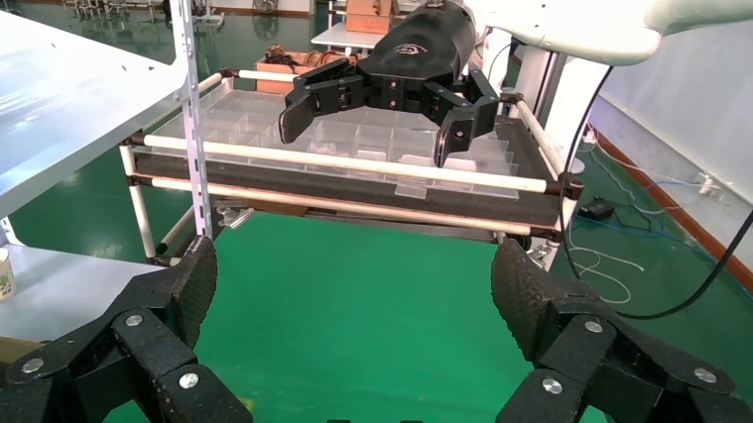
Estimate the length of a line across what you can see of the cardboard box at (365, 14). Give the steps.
True size: about 37.9 cm
Endpoints: (347, 14), (393, 14)
Size in pixels = 393 - 347 = 46 px
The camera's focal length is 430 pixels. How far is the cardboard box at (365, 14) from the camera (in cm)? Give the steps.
Depth = focal length * true size / size in pixels = 430 * 37.9 / 46 = 354.3 cm
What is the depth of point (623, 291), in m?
1.926
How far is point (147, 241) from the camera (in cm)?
134.6
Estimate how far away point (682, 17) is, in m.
0.471
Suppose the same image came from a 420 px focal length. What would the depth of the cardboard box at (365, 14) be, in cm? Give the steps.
Depth = focal length * true size / size in pixels = 420 * 37.9 / 46 = 346.0 cm
